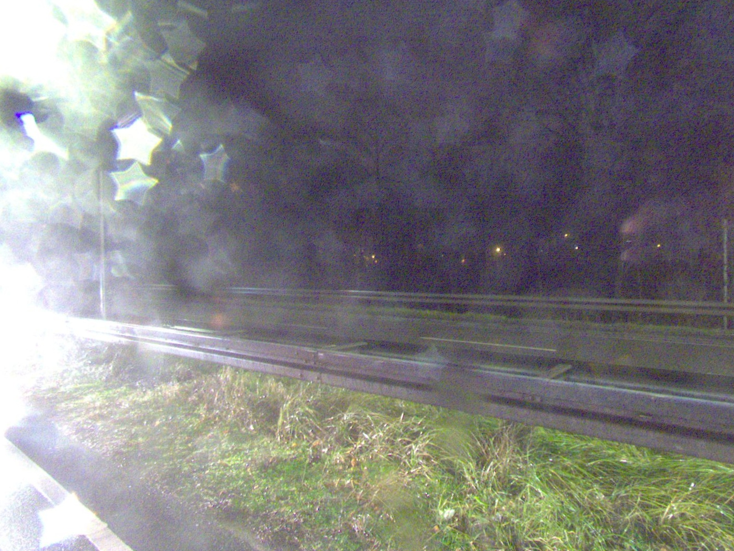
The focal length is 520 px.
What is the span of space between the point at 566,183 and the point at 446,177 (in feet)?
27.6

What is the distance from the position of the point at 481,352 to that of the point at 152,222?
30165 millimetres

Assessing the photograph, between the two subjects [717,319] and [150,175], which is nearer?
[717,319]

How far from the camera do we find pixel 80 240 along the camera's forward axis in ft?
165

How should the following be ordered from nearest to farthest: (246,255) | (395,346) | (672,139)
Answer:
(395,346)
(672,139)
(246,255)

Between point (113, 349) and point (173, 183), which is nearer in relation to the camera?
point (113, 349)

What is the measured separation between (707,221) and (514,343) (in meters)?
8.05

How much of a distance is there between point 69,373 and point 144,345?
2.32 metres

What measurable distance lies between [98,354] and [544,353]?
290 inches

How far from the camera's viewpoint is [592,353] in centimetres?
894

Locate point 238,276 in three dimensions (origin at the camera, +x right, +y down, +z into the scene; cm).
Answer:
(-788, 4, 3172)

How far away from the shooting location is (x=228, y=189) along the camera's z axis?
4731 cm

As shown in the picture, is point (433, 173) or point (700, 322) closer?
point (700, 322)

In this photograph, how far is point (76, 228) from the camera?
1996 inches

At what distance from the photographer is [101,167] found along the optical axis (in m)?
8.03

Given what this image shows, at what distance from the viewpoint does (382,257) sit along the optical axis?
162 ft

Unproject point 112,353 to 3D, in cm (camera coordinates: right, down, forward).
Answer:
(-382, 114, 781)

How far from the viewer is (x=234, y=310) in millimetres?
21955

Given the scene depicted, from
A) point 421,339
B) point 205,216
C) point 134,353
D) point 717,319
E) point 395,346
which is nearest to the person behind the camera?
point 134,353

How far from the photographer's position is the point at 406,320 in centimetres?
1639

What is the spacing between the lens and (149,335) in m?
6.37

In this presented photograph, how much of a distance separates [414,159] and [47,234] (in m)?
37.1

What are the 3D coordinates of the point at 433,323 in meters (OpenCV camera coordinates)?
(2.02, 1.41, 15.59)
